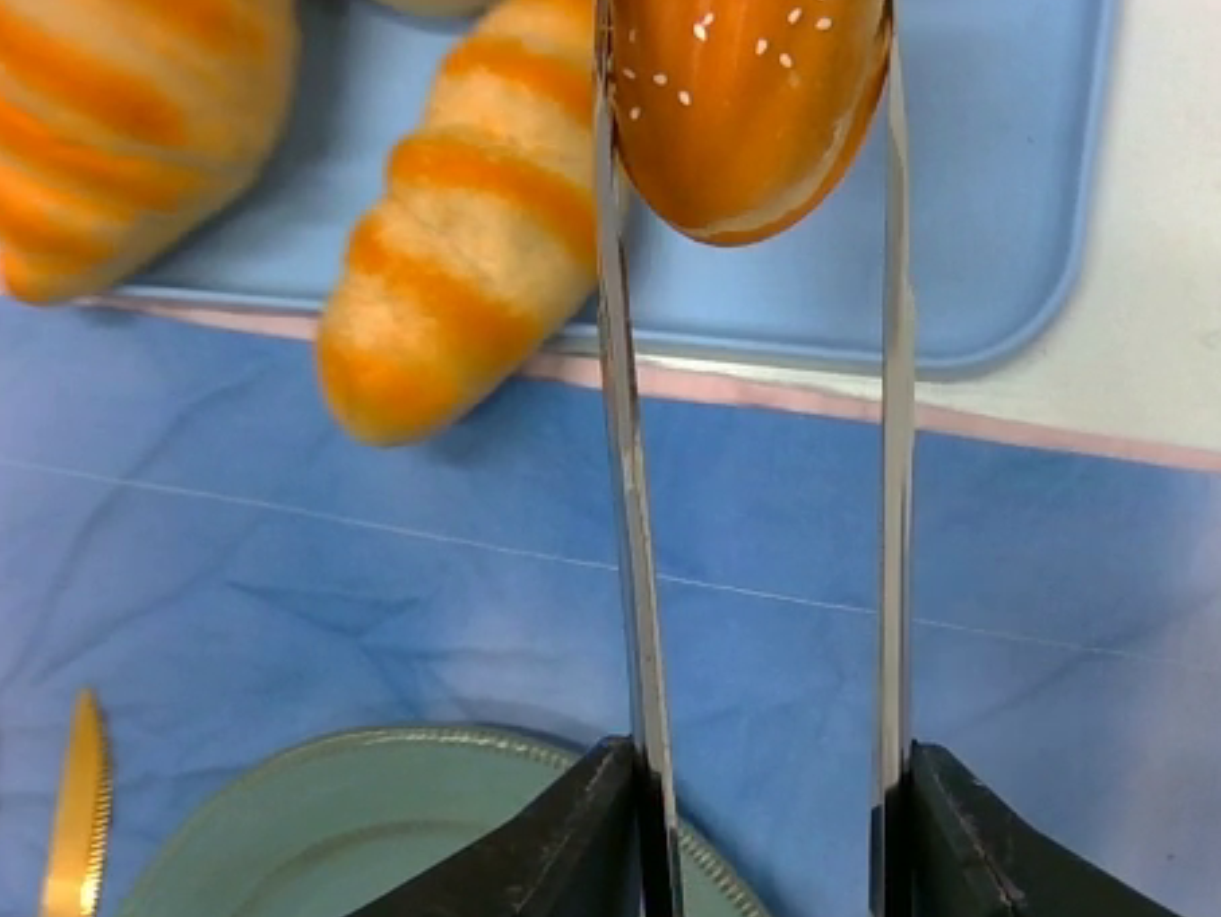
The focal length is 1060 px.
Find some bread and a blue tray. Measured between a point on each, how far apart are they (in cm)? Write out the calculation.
Bread: at (471, 256), depth: about 24.8 cm
Blue tray: at (1004, 47), depth: about 26.9 cm
Difference in the image plane: about 14.3 cm
Depth difference = 26.9 - 24.8 = 2.1 cm
Total distance = sqrt(difference in the image plane^2 + depth difference^2) = sqrt(14.3^2 + 2.1^2) = 14.5 cm
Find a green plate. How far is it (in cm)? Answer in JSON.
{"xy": [353, 813], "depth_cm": 29.3}
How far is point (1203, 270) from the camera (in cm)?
26.5
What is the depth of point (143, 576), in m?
0.31
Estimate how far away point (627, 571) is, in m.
0.29
